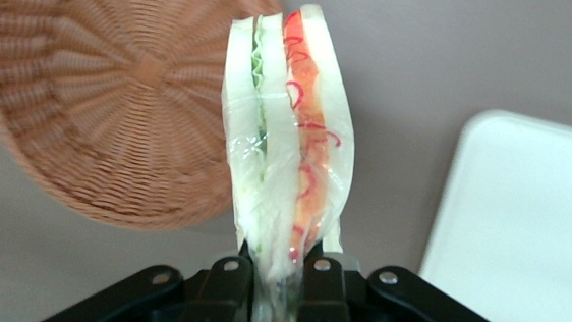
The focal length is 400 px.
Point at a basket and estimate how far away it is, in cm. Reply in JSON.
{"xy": [112, 71], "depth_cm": 39.1}
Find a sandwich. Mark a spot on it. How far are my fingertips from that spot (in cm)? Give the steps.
Where the fingertips would meet: pixel (289, 233), depth ≈ 16.3 cm
Sandwich: pixel (286, 143), depth ≈ 14.8 cm
Forward = object depth - fingertip depth = 14.8 - 16.3 = -1.5 cm
Right of the fingertips ≈ 0.0 cm
Down from the fingertips ≈ -3.9 cm
Straight-line distance = sqrt(forward^2 + right^2 + down^2) = sqrt((-1.5)^2 + 0.0^2 + (-3.9)^2) = 4.2 cm
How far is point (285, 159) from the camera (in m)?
0.144
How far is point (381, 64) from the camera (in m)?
0.384
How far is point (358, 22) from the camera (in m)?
0.379
